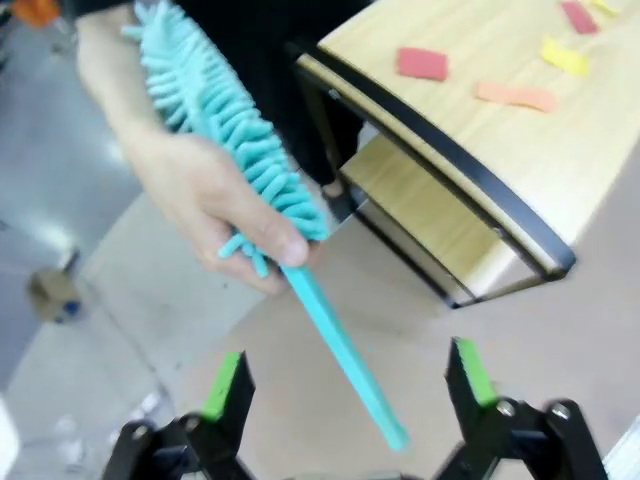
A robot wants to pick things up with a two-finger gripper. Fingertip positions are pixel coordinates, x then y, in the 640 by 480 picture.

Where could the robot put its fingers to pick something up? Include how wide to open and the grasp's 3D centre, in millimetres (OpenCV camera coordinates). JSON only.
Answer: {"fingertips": [[401, 157], [440, 118]], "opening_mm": 34, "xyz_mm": [53, -58, 184]}

